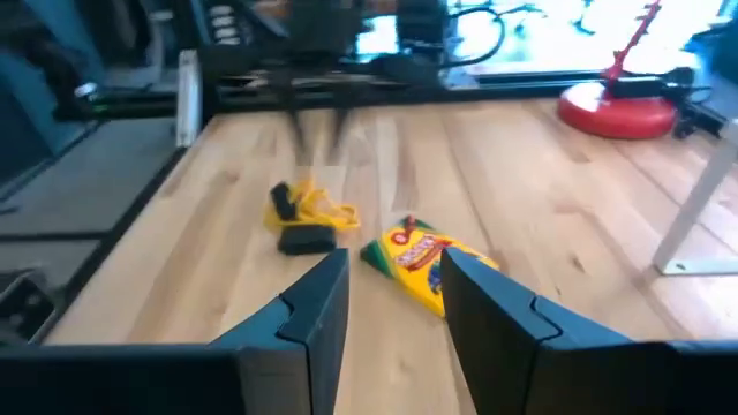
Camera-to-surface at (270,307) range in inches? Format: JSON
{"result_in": 2.7}
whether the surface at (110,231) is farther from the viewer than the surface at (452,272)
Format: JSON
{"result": true}
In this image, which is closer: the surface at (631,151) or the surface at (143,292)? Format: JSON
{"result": "surface at (143,292)"}
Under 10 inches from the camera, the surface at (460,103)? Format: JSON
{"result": false}
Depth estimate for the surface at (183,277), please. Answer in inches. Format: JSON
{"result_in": 13.6}
